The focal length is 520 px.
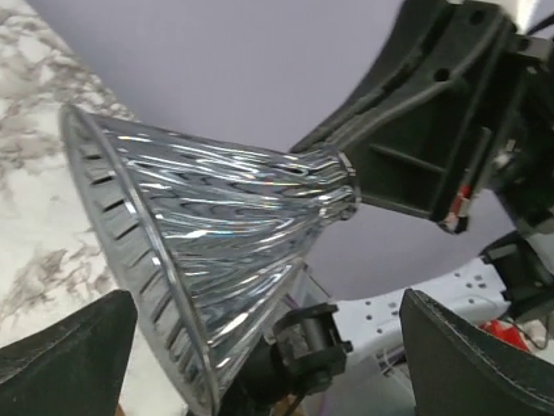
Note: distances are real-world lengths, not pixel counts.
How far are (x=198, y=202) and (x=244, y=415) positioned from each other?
0.501m

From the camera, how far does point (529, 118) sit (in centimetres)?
31.0

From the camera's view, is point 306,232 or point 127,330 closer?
point 127,330

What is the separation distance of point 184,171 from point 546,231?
0.317 meters

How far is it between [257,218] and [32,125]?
550 millimetres

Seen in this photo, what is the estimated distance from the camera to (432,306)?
0.411 feet

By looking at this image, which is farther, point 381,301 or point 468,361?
point 381,301

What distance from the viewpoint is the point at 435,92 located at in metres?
0.224

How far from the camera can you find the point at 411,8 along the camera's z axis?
0.834ft

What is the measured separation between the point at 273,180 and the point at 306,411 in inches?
22.87

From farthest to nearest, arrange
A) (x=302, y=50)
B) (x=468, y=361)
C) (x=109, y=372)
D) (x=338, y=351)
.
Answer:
(x=302, y=50), (x=338, y=351), (x=109, y=372), (x=468, y=361)

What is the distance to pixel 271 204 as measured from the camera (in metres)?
0.164

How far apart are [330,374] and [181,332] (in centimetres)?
44.6

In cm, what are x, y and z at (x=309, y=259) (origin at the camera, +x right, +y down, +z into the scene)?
(5.7, 9.0, 90.0)

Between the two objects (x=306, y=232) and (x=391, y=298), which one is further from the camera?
(x=391, y=298)

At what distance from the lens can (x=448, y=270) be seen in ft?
2.803

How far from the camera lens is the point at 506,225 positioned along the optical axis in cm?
79.4

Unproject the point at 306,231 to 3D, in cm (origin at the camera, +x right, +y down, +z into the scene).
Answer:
(1.0, 0.8, 17.7)

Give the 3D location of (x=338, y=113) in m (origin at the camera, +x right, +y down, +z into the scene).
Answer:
(0.026, -0.040, 0.221)

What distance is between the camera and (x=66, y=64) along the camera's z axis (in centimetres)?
73.8

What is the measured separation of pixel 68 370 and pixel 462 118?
200 millimetres

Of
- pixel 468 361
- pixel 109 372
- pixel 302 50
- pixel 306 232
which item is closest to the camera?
pixel 468 361

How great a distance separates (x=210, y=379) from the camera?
133mm
